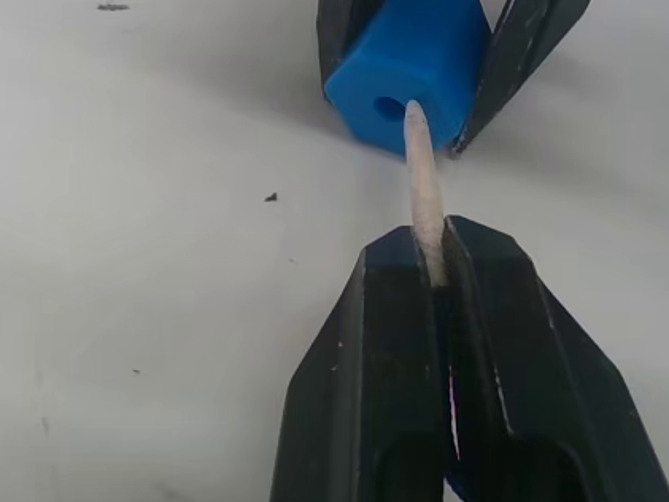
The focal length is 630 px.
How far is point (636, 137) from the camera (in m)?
0.158
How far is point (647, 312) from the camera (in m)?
0.128
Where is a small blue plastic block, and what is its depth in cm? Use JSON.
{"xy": [418, 50], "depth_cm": 12.5}
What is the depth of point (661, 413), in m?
0.116
